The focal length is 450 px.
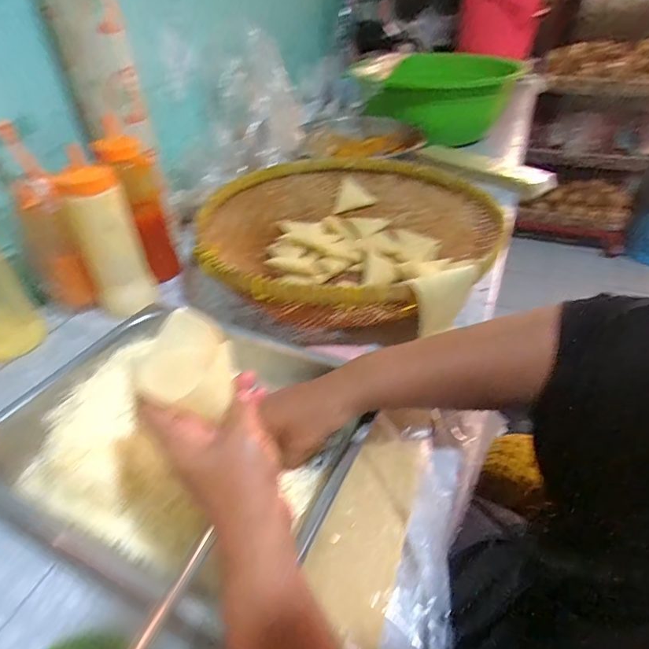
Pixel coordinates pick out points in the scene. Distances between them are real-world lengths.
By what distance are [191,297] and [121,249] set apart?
12.4 centimetres

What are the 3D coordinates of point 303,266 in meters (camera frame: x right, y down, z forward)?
(-0.031, -0.086, 0.670)

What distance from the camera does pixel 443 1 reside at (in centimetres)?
190.6

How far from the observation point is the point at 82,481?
38.3 cm

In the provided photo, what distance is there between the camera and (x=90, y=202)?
55.4 centimetres

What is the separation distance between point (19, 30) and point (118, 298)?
35.5cm

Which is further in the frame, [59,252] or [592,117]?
[592,117]

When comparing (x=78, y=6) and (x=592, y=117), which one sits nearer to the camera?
(x=78, y=6)

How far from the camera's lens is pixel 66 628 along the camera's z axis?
325mm

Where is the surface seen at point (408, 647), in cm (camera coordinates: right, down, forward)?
(5.7, 21.8, 29.9)

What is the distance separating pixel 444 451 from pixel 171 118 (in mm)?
820

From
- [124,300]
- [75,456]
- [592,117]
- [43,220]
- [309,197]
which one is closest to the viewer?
[75,456]

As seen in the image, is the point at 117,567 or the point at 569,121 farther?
the point at 569,121

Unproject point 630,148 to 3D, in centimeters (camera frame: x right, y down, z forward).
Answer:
(126.0, -72.5, 184.9)

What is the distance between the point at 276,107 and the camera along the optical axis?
2.541 feet

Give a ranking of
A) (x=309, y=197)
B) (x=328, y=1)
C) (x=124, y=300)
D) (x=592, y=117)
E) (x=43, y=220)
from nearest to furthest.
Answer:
(x=43, y=220) → (x=124, y=300) → (x=309, y=197) → (x=328, y=1) → (x=592, y=117)

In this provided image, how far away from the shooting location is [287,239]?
0.709m

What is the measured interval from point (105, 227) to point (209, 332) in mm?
347

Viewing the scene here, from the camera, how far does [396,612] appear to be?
0.314 m

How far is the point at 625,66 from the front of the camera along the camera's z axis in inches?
63.90

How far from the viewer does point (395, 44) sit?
1528 millimetres

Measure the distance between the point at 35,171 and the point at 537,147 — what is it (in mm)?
1887
